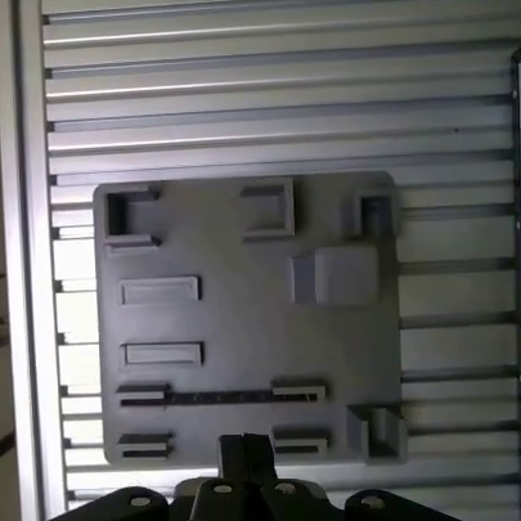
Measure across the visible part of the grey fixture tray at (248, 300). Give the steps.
Real size ≈ 21.5 cm
Edge pixels: (101, 326), (398, 316)
Apparent size = √((398 - 101)² + (326 - 316)²) = 297 px
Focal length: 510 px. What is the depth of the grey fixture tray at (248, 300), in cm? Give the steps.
Depth = focal length × real size / apparent size = 510 × 21.5 / 297 = 36.9 cm
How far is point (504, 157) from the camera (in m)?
0.364
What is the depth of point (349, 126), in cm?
36.8
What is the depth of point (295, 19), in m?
0.368
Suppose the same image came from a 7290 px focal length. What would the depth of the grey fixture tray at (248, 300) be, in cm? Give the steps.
Depth = focal length × real size / apparent size = 7290 × 21.5 / 297 = 527.7 cm
